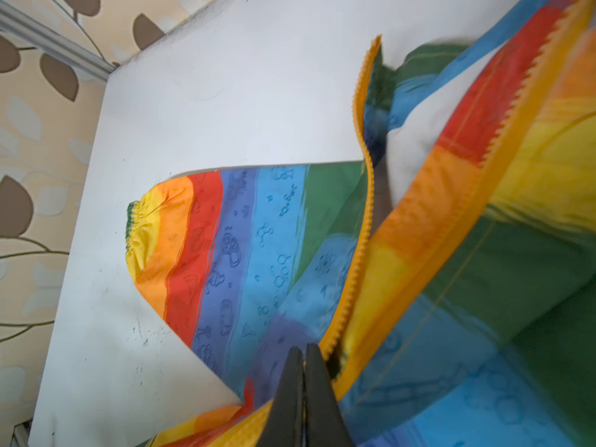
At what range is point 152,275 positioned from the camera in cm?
31.1

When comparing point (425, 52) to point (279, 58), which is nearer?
point (425, 52)

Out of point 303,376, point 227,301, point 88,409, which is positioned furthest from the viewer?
point 88,409

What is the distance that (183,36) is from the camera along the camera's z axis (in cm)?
39.5

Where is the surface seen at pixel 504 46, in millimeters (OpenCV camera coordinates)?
(115, -93, 135)

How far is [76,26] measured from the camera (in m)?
0.488

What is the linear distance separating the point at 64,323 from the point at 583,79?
2.306 feet

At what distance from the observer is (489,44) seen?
148 millimetres

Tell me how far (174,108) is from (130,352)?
1.059 feet

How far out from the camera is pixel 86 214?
0.499m

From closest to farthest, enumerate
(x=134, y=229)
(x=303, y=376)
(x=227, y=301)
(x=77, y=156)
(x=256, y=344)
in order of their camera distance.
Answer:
(x=303, y=376) → (x=256, y=344) → (x=227, y=301) → (x=134, y=229) → (x=77, y=156)

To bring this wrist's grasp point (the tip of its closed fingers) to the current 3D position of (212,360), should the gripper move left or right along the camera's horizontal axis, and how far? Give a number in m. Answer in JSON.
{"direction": "left", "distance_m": 0.084}

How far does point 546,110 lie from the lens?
110mm

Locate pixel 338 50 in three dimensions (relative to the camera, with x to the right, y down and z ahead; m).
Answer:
(0.036, -0.146, 0.220)

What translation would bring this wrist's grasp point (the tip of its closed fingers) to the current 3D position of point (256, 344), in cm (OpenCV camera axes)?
(-3.6, 5.0, 12.4)

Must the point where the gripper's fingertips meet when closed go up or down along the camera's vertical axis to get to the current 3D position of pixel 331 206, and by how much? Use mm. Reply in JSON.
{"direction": "up", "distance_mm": 61}

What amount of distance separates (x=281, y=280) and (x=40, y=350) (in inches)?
26.04

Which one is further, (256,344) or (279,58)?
(279,58)

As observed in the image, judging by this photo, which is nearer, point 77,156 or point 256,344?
point 256,344

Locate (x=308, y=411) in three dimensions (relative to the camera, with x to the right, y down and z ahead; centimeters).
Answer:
(0.3, 4.6, 6.6)

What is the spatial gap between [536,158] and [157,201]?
1.207ft

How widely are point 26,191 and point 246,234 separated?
1.890 feet

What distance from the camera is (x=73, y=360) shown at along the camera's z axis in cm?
42.7

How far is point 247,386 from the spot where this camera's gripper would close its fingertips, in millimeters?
152

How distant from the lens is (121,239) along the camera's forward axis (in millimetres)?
402

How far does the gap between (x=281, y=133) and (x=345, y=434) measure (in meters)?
0.226

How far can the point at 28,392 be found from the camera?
1.764ft
